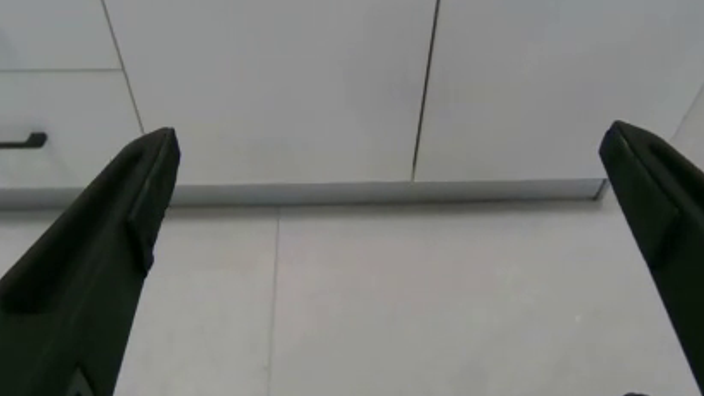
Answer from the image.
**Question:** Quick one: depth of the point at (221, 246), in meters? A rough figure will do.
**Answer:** I'd say 0.89 m.

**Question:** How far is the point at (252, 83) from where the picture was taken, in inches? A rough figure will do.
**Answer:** It's 28 in away.

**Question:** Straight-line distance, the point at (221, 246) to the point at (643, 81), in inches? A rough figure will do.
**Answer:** My estimate is 26 in.

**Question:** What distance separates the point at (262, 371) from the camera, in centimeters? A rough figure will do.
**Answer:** I'd say 76 cm.

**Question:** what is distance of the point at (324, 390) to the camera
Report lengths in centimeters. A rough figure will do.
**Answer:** 75 cm, roughly.

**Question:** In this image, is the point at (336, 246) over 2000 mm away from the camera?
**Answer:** No

